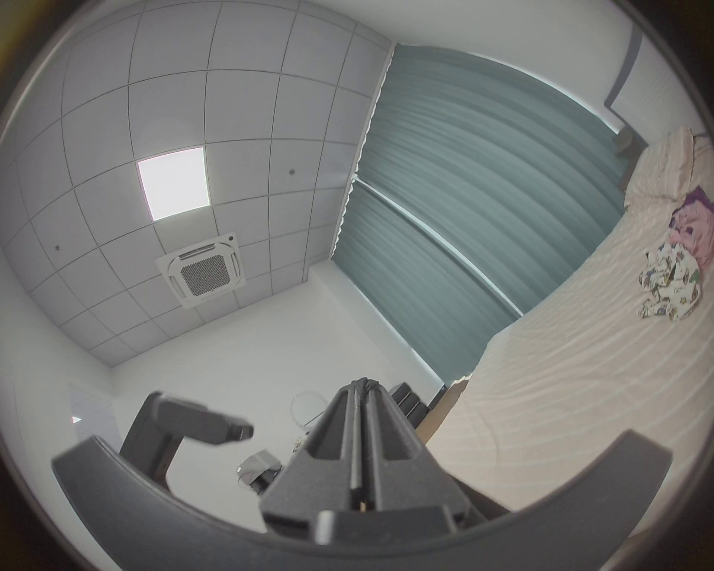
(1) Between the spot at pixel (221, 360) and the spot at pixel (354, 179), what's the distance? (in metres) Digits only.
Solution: 3.2
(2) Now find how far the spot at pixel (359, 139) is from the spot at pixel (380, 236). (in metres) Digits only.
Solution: 1.3
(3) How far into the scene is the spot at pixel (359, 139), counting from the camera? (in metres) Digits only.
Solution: 2.1
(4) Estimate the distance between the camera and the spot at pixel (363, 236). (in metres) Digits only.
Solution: 2.8
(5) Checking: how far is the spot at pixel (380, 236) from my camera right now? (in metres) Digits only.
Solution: 2.5
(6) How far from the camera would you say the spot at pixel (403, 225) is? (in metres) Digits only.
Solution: 2.2
